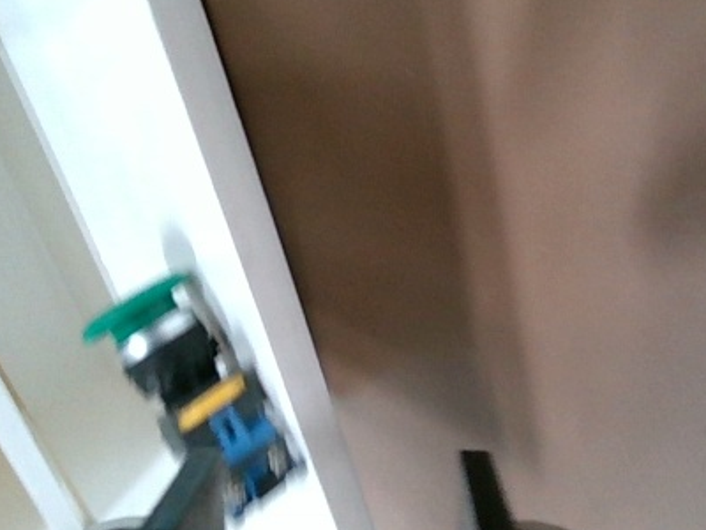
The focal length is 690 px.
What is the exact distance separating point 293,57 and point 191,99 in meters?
0.09

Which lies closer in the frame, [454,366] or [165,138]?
[165,138]

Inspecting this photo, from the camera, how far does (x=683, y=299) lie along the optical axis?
0.18 m

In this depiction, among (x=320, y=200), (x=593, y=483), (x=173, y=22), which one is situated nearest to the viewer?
(x=173, y=22)

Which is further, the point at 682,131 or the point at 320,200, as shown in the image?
the point at 320,200

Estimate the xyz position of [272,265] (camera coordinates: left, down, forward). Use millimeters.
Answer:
(27, 0, 237)

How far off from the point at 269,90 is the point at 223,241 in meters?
0.12

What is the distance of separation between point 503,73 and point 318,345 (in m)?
0.23

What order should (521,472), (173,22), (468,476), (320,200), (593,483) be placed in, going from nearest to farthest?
(468,476) < (173,22) < (593,483) < (521,472) < (320,200)

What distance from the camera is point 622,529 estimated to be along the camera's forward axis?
0.793ft

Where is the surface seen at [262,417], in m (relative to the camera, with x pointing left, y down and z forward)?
(0.034, 0.057, 0.257)

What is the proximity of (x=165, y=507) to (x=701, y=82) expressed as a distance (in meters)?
0.14

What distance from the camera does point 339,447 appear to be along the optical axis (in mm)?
258

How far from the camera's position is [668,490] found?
214mm

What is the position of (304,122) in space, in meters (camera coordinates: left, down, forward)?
(0.021, -0.062, 0.296)

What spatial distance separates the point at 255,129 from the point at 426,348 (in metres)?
0.14

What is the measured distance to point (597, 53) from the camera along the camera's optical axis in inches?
6.51

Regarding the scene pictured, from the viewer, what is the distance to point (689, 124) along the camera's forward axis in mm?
154

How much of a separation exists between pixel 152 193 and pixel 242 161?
0.239 ft

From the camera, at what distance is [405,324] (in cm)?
30.3

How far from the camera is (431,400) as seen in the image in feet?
1.03

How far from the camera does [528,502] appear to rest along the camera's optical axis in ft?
0.94

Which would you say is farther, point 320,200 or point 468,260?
point 320,200
